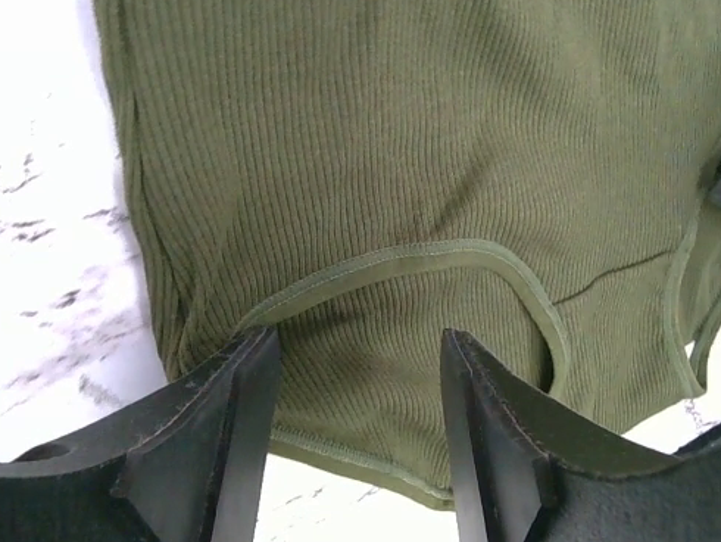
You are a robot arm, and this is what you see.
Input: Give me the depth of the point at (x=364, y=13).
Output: About 135 millimetres.
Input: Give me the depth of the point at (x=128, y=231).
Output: About 128 millimetres.
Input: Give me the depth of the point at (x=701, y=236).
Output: About 239 millimetres.
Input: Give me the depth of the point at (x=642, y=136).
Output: About 197 millimetres.
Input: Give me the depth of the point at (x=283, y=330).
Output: About 155 millimetres.
